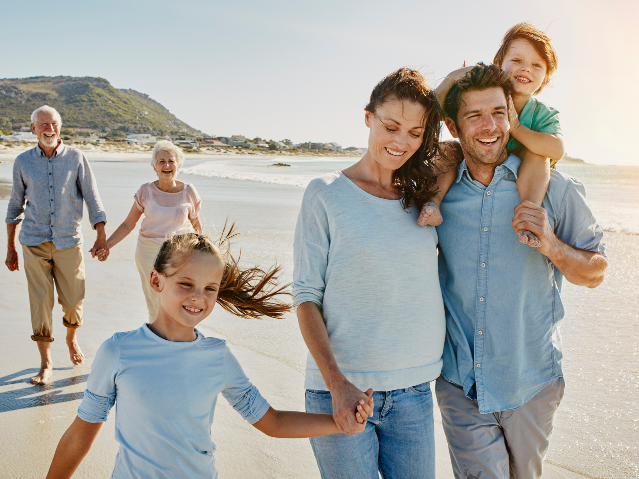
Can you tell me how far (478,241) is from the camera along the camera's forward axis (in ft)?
7.15

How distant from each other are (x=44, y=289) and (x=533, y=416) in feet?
13.2

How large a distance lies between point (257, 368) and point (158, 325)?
2.63m

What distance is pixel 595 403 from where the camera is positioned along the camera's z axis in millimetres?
3899

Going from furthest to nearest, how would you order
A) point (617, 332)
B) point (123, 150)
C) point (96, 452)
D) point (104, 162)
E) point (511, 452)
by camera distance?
point (123, 150) > point (104, 162) > point (617, 332) > point (96, 452) > point (511, 452)

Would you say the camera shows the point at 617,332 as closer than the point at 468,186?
No

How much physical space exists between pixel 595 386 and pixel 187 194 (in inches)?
160

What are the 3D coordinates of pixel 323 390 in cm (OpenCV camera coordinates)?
(2, 57, 195)

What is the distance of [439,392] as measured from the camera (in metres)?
2.33

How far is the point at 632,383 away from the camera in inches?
166

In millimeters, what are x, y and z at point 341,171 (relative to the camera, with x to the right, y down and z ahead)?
(93, -282, 2147)

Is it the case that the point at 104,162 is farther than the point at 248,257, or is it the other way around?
the point at 104,162

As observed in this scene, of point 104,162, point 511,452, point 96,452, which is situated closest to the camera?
point 511,452

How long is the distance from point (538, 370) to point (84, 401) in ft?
5.81

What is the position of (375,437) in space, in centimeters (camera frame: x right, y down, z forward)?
(22, 76, 199)

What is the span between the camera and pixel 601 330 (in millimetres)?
5408

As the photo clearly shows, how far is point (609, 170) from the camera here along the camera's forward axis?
77.6 metres

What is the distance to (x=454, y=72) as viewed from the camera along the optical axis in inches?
90.8

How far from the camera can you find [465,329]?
7.29 ft

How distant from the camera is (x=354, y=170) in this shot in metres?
2.13

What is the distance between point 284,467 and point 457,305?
5.24 feet

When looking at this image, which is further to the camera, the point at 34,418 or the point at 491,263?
the point at 34,418

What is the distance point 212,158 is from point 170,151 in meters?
58.1
